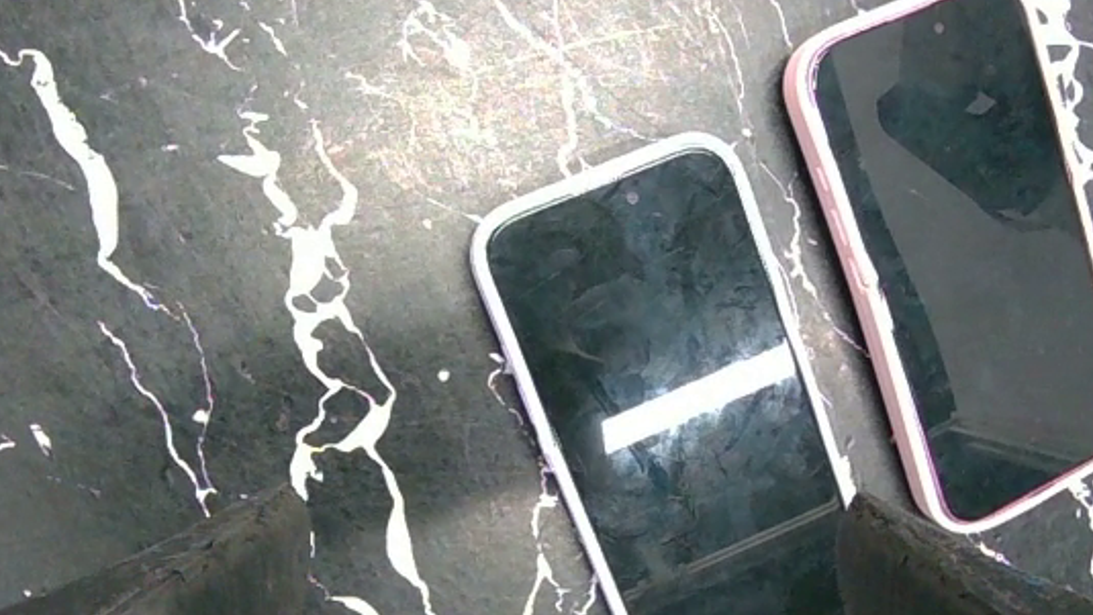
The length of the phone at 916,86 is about 15.1 cm.
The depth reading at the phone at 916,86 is 23.9 cm.
